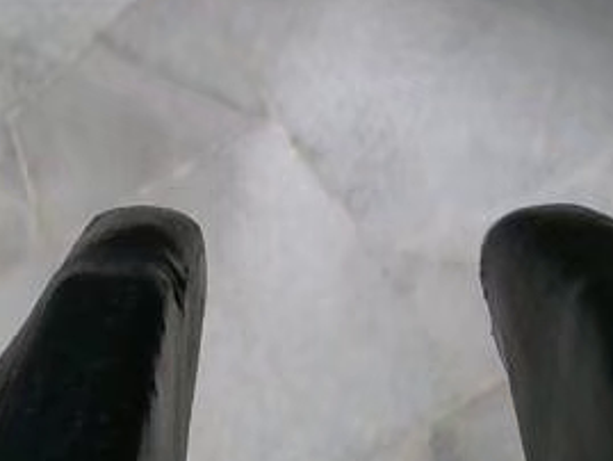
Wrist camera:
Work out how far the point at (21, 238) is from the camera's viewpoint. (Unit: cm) 70.5
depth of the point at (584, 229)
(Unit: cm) 8.9
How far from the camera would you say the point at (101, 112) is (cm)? 67.6
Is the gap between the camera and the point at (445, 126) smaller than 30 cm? No.
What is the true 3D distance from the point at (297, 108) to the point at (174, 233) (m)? 0.560
